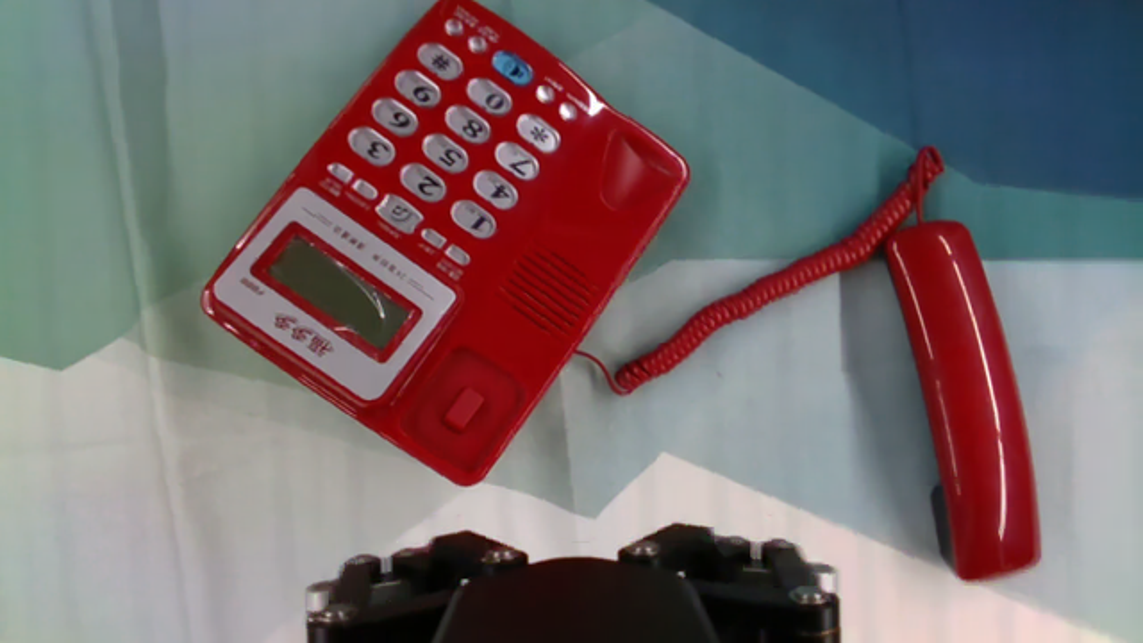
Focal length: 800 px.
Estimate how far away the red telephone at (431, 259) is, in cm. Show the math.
Actual size ≈ 19.5 cm
Edge pixels: (330, 401), (567, 70)
Size in the image = sqrt((567 - 330)^2 + (401 - 70)^2) = 407 px
Depth = focal length * actual size / size in the image = 800 * 19.5 / 407 = 38.3 cm
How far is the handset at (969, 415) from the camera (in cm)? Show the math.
Actual size ≈ 18.8 cm
Edge pixels: (934, 222), (999, 573)
Size in the image = sqrt((999 - 934)^2 + (573 - 222)^2) = 357 px
Depth = focal length * actual size / size in the image = 800 * 18.8 / 357 = 42.1 cm
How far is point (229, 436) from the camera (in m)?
0.442
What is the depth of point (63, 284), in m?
0.428
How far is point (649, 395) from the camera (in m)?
0.445
